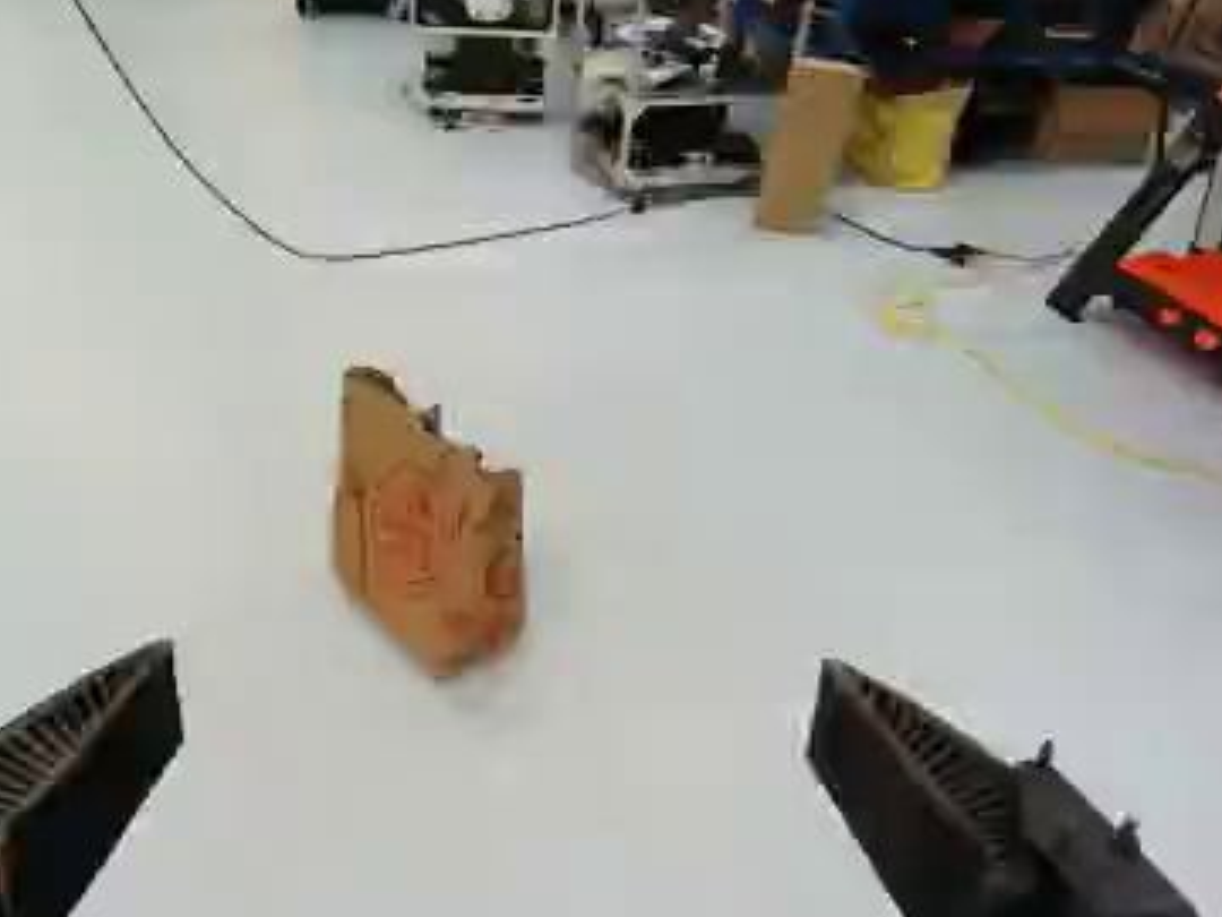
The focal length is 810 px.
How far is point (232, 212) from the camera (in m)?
2.44
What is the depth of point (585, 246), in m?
2.31
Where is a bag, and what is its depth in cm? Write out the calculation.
Position in the image: (432, 531)
Edges: (429, 412), (429, 674)
Size in pixels = 674 - 412 = 262 px
True size ≈ 37.7 cm
Distance = focal length × true size / size in pixels = 810 × 37.7 / 262 = 116.6 cm
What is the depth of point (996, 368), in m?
1.86
